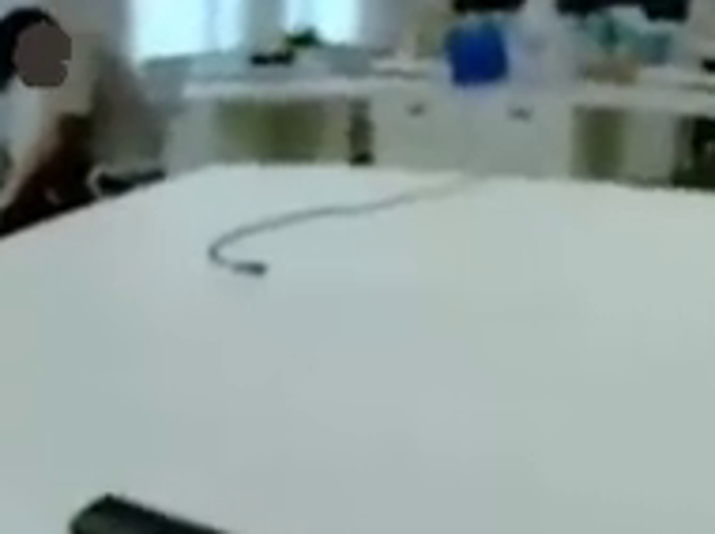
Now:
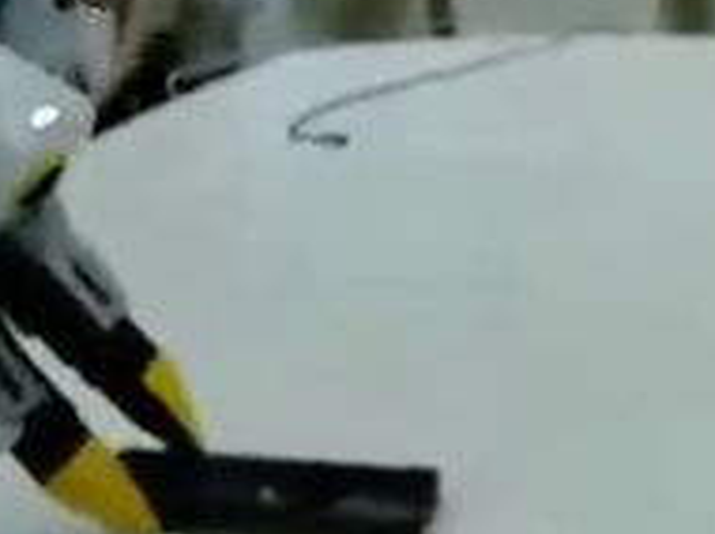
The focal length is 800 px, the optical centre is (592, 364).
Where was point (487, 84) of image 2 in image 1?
[403, 220]
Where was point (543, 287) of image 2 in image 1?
[454, 431]
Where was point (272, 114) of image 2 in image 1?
[193, 233]
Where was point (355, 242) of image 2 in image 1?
[273, 371]
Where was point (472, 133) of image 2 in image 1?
[388, 268]
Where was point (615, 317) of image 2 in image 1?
[522, 464]
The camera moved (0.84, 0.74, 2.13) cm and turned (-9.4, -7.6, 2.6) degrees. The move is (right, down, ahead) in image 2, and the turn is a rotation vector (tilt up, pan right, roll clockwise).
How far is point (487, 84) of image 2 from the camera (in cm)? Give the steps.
In image 1: (403, 220)
Lens distortion: too large to triangulate
Depth ≈ 84.7 cm
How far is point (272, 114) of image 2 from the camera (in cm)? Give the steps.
In image 1: (193, 233)
Lens distortion: too large to triangulate
Depth ≈ 81.8 cm
